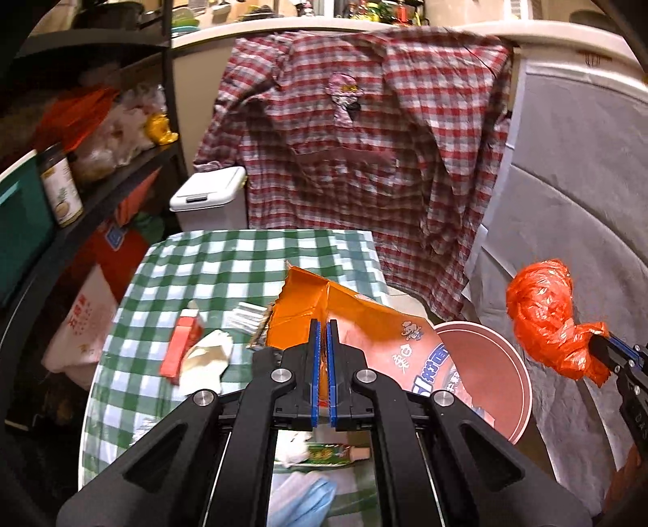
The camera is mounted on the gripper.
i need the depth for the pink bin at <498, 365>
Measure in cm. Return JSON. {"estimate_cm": 35.2}
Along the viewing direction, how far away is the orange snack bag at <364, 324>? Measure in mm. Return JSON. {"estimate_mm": 169}
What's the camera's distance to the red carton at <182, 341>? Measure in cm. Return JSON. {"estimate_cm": 27.0}
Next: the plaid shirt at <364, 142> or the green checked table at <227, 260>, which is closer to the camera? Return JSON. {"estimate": "green checked table"}
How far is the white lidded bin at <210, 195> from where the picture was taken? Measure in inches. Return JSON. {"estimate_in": 22.8}
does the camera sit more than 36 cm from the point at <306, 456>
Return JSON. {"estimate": false}
